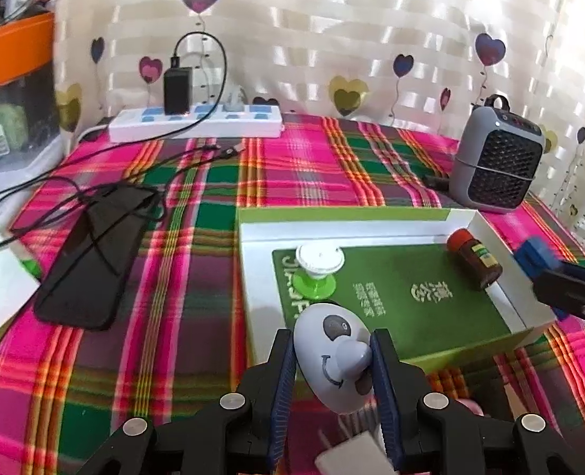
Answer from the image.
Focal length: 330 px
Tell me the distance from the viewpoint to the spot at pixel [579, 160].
Around 64.6 cm.
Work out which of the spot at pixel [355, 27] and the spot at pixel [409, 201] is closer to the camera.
The spot at pixel [409, 201].
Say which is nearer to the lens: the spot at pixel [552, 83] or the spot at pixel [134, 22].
The spot at pixel [134, 22].
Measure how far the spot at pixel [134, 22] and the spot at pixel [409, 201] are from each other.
Around 49.2 cm.
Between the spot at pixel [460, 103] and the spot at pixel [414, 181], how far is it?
Around 28.5 cm.
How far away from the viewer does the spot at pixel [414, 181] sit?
Around 40.1 cm.
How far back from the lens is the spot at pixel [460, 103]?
Around 53.5 cm.
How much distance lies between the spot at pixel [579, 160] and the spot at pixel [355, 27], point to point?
Around 76.1 cm.
